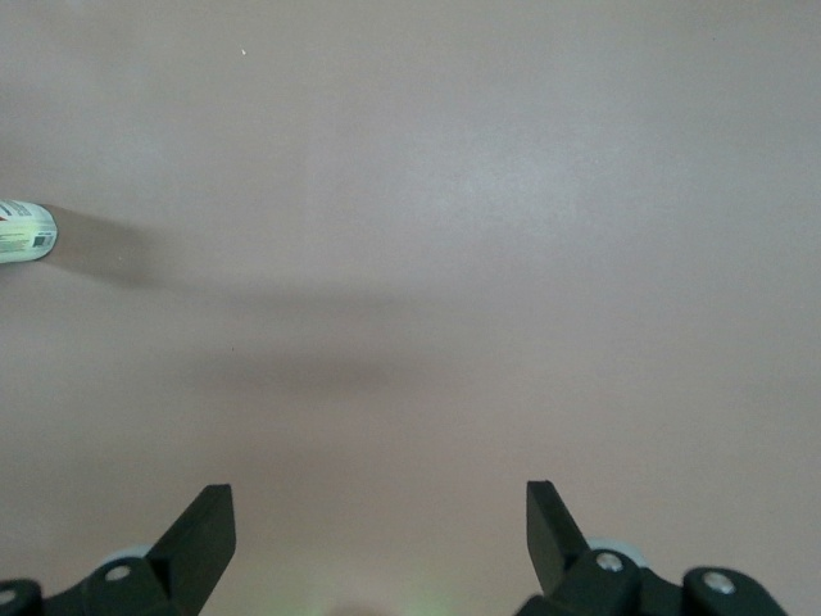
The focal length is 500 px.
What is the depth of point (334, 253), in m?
0.622
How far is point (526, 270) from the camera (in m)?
0.621
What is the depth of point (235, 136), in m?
0.601
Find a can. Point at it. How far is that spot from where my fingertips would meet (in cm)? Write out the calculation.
Where the fingertips would meet: pixel (380, 490), depth ≈ 16.4 cm
Can: pixel (27, 223), depth ≈ 57.1 cm
Ahead = object depth - fingertip depth = 57.1 - 16.4 = 40.7 cm
Right of the fingertips ≈ -43.8 cm
Down from the fingertips ≈ -16.0 cm
Distance = √(ahead² + right² + down²) = √(40.7² + (-43.8)² + (-16.0)²) = 61.9 cm
